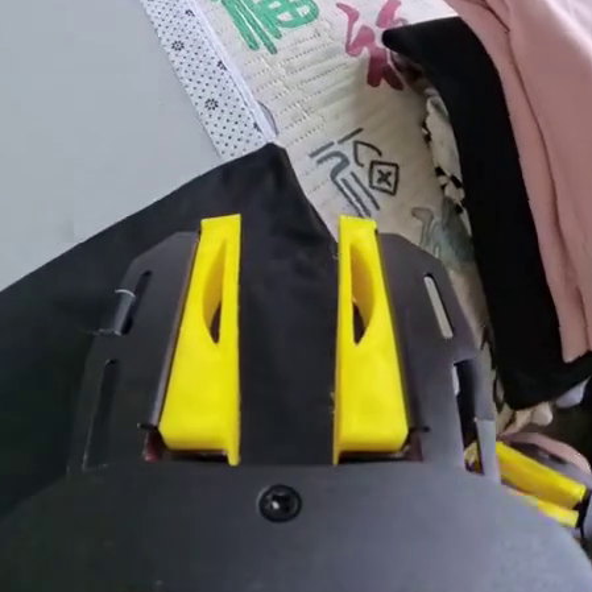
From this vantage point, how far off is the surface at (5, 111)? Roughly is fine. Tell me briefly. Maybe 21 centimeters.
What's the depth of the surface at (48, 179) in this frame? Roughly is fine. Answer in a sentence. The surface at (48, 179) sits about 23 centimeters away.
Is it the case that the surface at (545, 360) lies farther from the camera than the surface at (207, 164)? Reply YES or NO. YES
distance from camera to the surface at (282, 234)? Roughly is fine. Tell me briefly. About 26 centimeters.
